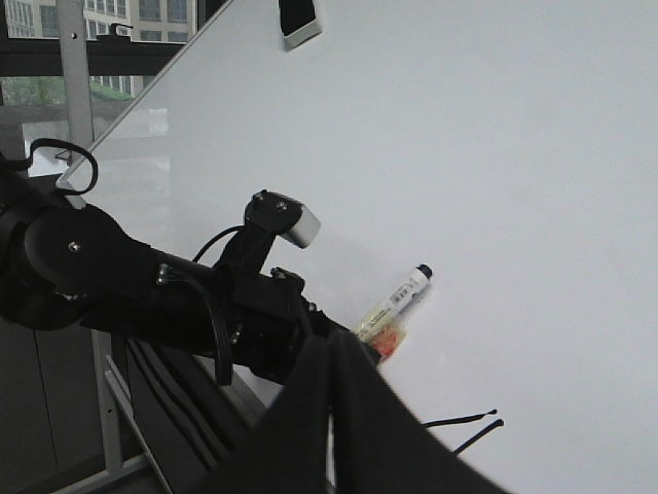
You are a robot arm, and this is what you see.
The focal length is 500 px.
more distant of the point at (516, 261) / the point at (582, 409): the point at (516, 261)
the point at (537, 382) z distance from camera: 13.1 in
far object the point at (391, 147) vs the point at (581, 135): the point at (391, 147)
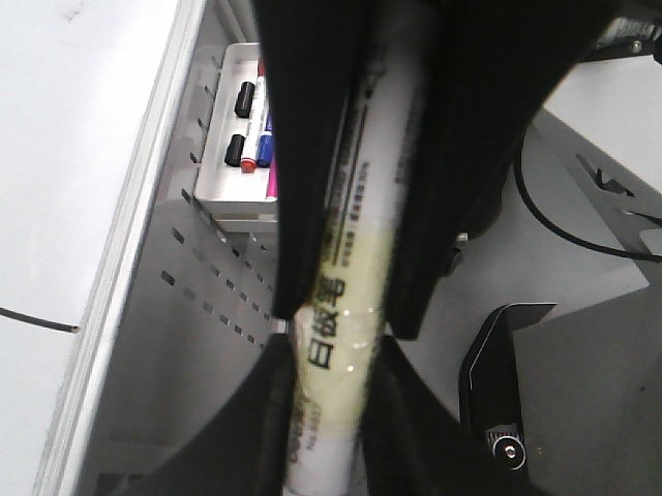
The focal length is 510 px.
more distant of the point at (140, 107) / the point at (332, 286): the point at (140, 107)
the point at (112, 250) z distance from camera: 11.4 in
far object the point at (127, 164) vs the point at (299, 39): the point at (127, 164)
